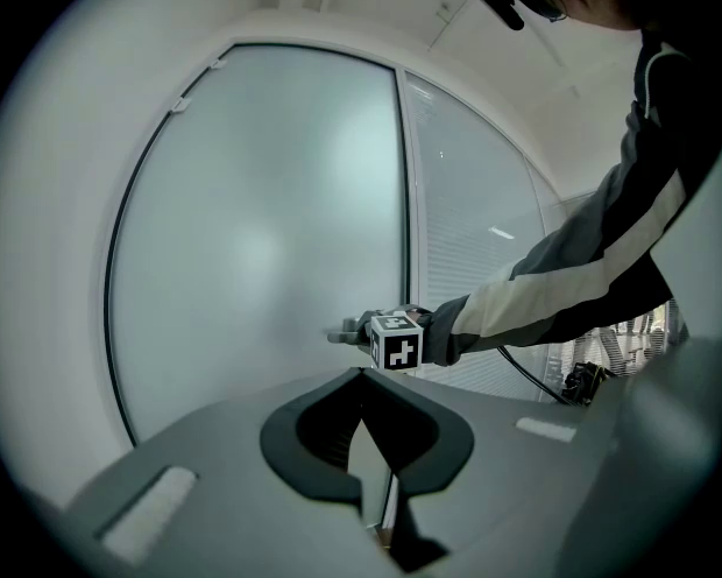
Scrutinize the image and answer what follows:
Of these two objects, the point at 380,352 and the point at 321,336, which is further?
the point at 321,336

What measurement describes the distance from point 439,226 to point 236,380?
2.317 feet

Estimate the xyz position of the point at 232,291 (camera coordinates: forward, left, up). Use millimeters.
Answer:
(347, 293, -7)

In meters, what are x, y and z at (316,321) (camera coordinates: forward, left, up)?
(0.408, 0.107, -0.077)

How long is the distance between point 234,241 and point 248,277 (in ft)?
0.308

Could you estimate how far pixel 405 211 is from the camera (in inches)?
19.44

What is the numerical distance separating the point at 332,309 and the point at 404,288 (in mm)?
206

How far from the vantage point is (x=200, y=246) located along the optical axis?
1.056ft

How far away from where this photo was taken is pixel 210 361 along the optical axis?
0.320 meters

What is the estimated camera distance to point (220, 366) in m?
0.328

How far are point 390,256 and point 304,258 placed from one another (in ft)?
0.749

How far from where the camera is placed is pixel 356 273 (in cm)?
44.4

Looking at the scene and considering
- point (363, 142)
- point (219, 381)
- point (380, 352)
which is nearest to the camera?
point (380, 352)

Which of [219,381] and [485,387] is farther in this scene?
[485,387]

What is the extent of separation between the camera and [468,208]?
573 mm

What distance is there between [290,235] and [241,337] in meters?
0.265

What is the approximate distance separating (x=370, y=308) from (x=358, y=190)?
327 millimetres

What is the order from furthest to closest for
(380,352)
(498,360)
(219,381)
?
(498,360), (219,381), (380,352)

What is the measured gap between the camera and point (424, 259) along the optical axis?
0.473m

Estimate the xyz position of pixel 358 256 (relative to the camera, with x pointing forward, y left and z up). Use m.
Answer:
(0.446, 0.007, 0.083)

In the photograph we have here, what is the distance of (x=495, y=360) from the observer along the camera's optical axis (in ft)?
1.943

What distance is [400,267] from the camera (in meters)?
0.482

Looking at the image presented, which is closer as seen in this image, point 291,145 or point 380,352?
point 380,352
